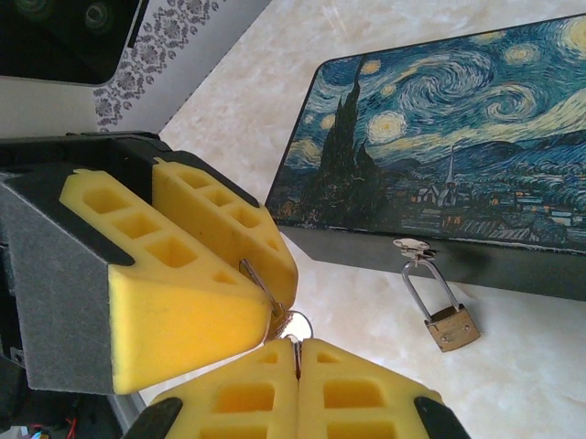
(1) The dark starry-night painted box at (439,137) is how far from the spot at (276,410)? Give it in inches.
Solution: around 9.2 inches
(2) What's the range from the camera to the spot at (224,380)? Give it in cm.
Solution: around 7.1 centimetres
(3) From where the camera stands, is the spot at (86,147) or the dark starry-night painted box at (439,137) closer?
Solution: the spot at (86,147)
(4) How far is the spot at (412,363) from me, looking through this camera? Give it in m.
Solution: around 0.271 metres
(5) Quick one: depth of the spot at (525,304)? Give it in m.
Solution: around 0.254 metres
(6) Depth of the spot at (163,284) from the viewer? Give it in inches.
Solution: around 3.1 inches
